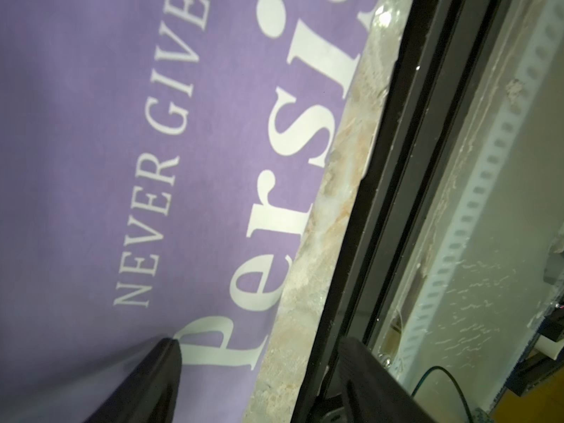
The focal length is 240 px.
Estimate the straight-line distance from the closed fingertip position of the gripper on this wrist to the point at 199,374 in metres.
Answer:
0.040

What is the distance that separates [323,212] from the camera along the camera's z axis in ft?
0.429

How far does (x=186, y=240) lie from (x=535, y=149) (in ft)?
0.916

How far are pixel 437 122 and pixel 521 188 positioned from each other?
0.141 metres

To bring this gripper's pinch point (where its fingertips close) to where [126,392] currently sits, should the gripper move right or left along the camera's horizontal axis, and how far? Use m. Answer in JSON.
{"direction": "left", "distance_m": 0.034}

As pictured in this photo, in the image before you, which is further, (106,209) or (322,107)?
(322,107)

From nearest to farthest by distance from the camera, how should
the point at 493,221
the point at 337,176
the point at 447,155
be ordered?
the point at 337,176 < the point at 447,155 < the point at 493,221

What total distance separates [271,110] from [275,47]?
18 mm

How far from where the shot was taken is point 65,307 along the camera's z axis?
0.243 feet

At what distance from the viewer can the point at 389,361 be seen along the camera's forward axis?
21.6 centimetres

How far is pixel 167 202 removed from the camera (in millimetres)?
79

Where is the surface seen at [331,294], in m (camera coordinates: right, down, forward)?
(0.032, 0.051, 0.160)

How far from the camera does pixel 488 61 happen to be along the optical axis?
0.493ft

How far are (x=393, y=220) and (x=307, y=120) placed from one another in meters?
0.097

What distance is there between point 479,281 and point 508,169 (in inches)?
4.23

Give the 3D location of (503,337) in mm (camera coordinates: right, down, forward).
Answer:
(314, 168, 367)

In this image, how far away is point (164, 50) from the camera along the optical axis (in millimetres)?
64

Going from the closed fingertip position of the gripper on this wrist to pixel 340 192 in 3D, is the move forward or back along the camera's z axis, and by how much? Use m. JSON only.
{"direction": "forward", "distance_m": 0.037}

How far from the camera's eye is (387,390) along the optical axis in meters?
0.068

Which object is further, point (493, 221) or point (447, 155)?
point (493, 221)

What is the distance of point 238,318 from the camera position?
108 millimetres

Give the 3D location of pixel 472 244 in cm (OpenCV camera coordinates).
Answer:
(16.1, 2.7, 21.8)

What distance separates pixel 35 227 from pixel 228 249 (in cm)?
6.1

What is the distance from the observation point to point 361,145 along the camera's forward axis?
0.419 ft

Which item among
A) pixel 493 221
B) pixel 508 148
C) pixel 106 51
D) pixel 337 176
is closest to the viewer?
pixel 106 51

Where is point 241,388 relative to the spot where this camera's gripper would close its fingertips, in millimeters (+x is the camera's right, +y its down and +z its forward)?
(-13, 39, 32)

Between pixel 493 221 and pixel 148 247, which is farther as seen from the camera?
pixel 493 221
